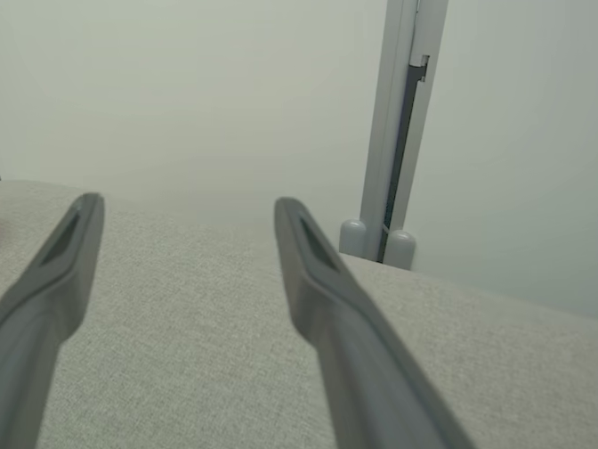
**Can you measure the spot at (x=596, y=360) to the spot at (x=204, y=232)?
a: 136.2 centimeters b: 33.3 centimeters c: 16.5 centimeters d: 67.4 centimeters**
b

**Which is closer to the camera if you compare the spot at (x=596, y=360) and the spot at (x=204, y=232)?
a: the spot at (x=204, y=232) b: the spot at (x=596, y=360)**
b

**Let me check the distance from the spot at (x=405, y=8) to the spot at (x=307, y=404).
a: 49.5 centimeters b: 34.1 centimeters**
a

**what depth is the spot at (x=237, y=101) at
a: 141.8 centimeters b: 70.0 centimeters**
b

**Please estimate how far the spot at (x=491, y=36) lies from the spot at (x=237, y=101).
a: 17.0 centimeters b: 35.7 centimeters c: 8.1 centimeters d: 74.7 centimeters**
b

**Find the depth of the spot at (x=405, y=8).
a: 92.4 centimeters b: 56.7 centimeters**
b

**Could you estimate how far the spot at (x=491, y=36) is from the camera?
a: 159.9 centimeters b: 55.3 centimeters c: 94.0 centimeters d: 271.8 centimeters**
b

